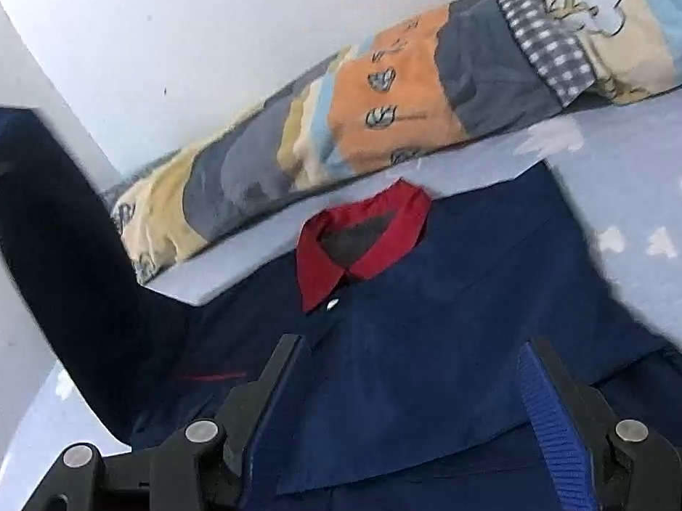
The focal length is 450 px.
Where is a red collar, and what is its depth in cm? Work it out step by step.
Pixel: (363, 239)
Edges: (296, 272), (431, 199)
Apparent span = √((431 - 296)² + (272 - 199)²) = 153 px
Physical span ≈ 17.7 cm
Depth = focal length × physical span / apparent span = 450 × 17.7 / 153 = 52.1 cm
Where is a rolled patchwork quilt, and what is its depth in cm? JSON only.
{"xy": [472, 80], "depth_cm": 51.1}
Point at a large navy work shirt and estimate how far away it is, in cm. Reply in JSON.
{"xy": [443, 326], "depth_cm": 34.8}
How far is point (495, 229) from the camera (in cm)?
40.9
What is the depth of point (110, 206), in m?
0.813
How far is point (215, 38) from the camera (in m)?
1.002
